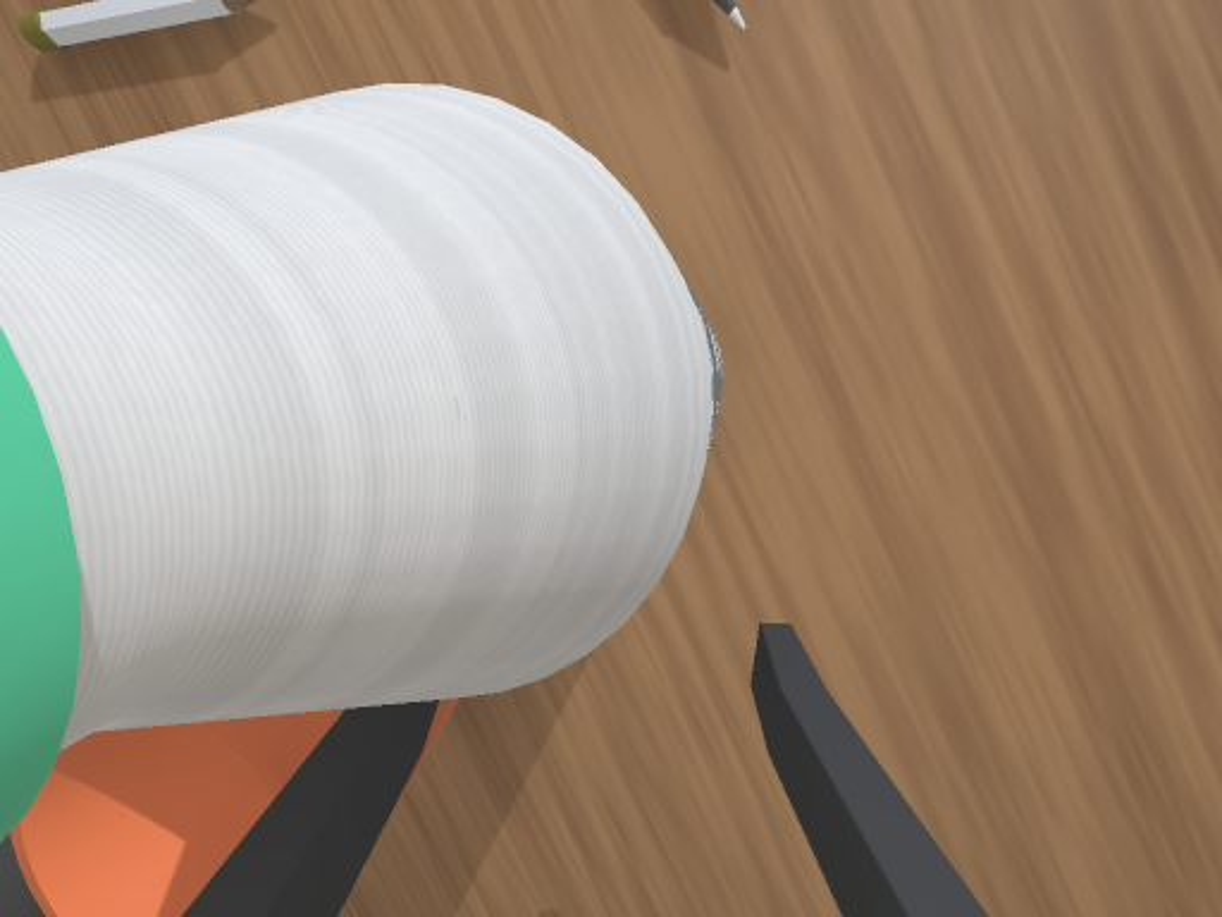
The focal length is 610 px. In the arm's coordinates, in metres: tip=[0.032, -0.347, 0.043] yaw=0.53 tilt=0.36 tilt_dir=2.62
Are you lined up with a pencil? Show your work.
Pencil: pixel (115, 20)
Going straight down, the gripper lands at: (648, 541)
Gap right in the picture ~ -0.177 m
Gap up in the picture ~ 0.170 m
Picture right, in the arm's axes = (cos(yaw), sin(yaw)) = (cos(0.53), sin(0.53)) = (0.863, 0.506)
Picture up, in the arm's axes = (-sin(yaw), cos(yaw)) = (-0.506, 0.863)
Move = gap right * picture right + gap up * picture up = -0.177 * (0.863, 0.506) + 0.170 * (-0.506, 0.863) = (-0.239, 0.057) m
New position = tip + move = (0.032, -0.347) + (-0.239, 0.057) = (-0.207, -0.290) m
Length of the move = sqrt((-0.239)**2 + 0.057**2) = 0.246 m
Lined up (within 0.02 m)? 0.246 >= 0.02, so no
